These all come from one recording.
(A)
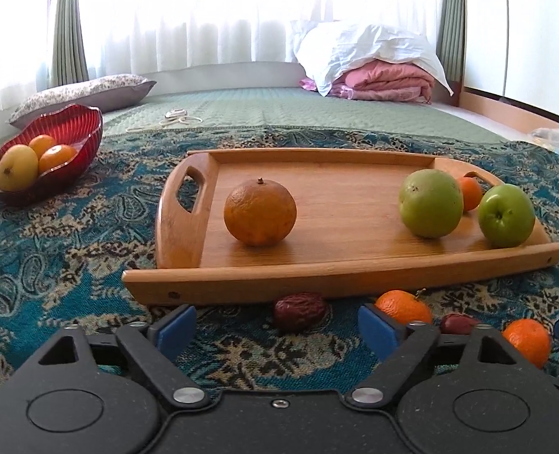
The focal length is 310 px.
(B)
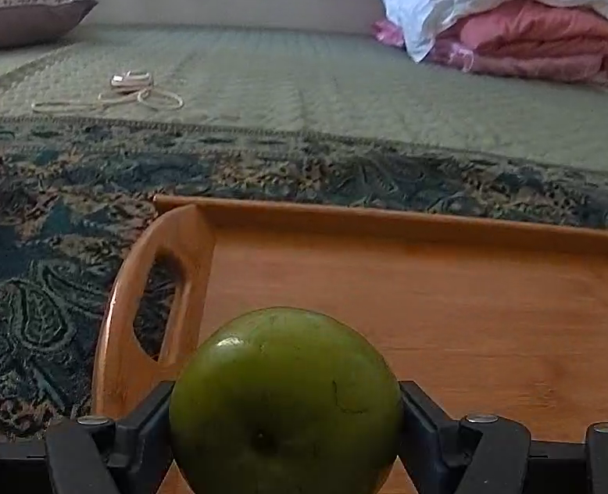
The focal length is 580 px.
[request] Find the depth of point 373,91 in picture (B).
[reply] I'd say 0.925 meters.
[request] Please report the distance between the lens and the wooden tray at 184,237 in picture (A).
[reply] 0.211 meters from the camera.
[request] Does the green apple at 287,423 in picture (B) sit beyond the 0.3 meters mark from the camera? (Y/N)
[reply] N.
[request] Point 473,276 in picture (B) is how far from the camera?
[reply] About 0.360 meters.
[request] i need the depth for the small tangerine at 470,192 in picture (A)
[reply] Estimated at 0.271 meters.
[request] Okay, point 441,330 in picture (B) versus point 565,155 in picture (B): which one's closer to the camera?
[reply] Point 441,330 in picture (B) is closest.
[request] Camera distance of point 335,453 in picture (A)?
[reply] Estimated at 0.043 meters.
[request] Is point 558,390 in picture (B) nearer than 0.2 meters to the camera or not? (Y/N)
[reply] N.
